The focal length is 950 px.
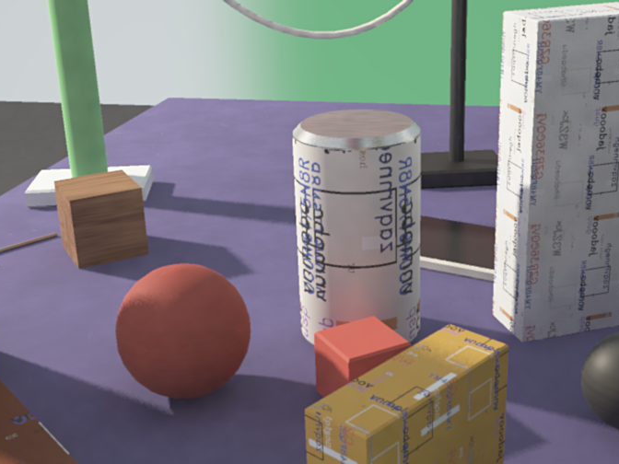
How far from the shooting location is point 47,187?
75.6cm

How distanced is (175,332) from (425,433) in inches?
6.08

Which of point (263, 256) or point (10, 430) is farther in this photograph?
point (263, 256)

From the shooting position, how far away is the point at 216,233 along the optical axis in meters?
0.69

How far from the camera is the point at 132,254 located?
65.0 cm

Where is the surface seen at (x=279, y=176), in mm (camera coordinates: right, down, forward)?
(-26, -48, 809)

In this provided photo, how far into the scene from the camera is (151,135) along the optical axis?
949mm

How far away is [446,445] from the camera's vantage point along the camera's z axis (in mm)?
336

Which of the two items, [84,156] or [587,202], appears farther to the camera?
[84,156]

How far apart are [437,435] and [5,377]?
0.27 meters

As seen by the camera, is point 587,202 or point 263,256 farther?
point 263,256

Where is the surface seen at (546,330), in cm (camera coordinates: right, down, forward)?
(13.0, 5.4, 51.7)

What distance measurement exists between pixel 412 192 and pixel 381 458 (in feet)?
0.66

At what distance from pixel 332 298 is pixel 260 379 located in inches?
2.20

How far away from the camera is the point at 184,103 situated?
1074 mm

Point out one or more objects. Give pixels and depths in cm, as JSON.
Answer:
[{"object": "can", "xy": [358, 220], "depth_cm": 47.3}, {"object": "hex key", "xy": [13, 247], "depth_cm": 67.3}, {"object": "box", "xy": [589, 164], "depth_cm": 48.8}]

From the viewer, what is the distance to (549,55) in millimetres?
460

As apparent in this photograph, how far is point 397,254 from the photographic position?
48.6 centimetres
